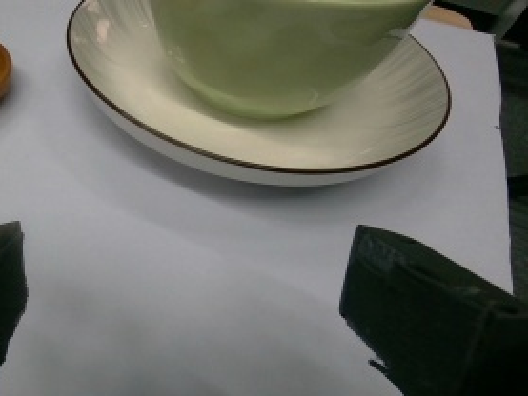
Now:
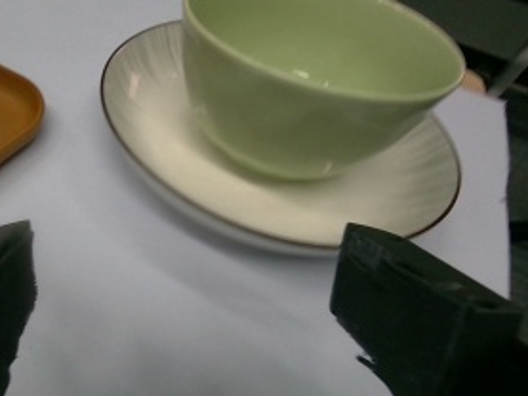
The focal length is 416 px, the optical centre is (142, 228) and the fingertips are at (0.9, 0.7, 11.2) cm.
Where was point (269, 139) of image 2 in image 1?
[246, 70]
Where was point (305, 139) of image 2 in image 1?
[283, 65]
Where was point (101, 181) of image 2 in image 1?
[77, 135]
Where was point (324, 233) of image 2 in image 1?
[312, 167]
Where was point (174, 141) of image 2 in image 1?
[151, 92]
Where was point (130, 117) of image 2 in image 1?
[103, 69]
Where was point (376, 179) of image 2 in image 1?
[362, 112]
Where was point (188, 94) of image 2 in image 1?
[161, 43]
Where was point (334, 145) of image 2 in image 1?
[314, 70]
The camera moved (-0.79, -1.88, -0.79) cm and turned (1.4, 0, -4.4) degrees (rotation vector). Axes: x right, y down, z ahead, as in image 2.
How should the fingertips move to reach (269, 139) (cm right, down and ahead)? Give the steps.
Same point in image 1: (246, 70)
Lens distortion: small
Corrected for the turn = (246, 70) rotated by (-1.4, 0, 4.4) degrees = (256, 90)
Shift in y = 90 - 139 = -49 px
Pixels from centre = 90 - 228 = -138 px
Depth = (focal length × move down - pixels from centre × move ahead) / shift = (416 × (-1.88) - (-138) × (-0.79)) / (-49) = (-782.08 - 109.02) / (-49) = -891.1 / (-49) = 18.2 cm
Right of the camera = (x - centre x) × depth / focal length = (269 - 142) × 18.2 / 416 = 5.6 cm
Down from the camera = (y - centre y) × depth / focal length = (139 - 228) × 18.2 / 416 = -3.9 cm
From the fingertips = (right, down, depth) - fingertips = (5.6, -3.9, 18.2) - (0.9, 0.7, 11.2) = (4.7, -4.6, 7.0) cm
Between the fingers? no
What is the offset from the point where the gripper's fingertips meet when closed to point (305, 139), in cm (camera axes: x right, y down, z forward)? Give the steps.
Same point in image 1: (283, 65)
Lens distortion: small
Corrected for the turn = (283, 65) rotated by (-1.4, 0, 4.4) degrees = (293, 88)
Shift in y = 88 - 139 = -51 px
Pixels from centre = 88 - 228 = -140 px
Depth = (focal length × move down - pixels from centre × move ahead) / shift = (416 × (-1.88) - (-140) × (-0.79)) / (-51) = (-782.08 - 110.6) / (-51) = -892.68 / (-51) = 17.5 cm
Right of the camera = (x - centre x) × depth / focal length = (305 - 142) × 17.5 / 416 = 6.9 cm
Down from the camera = (y - centre y) × depth / focal length = (139 - 228) × 17.5 / 416 = -3.7 cm
From the fingertips = (right, down, depth) - fingertips = (6.9, -3.7, 17.5) - (0.9, 0.7, 11.2) = (6.0, -4.4, 6.3) cm
Between the fingers? no
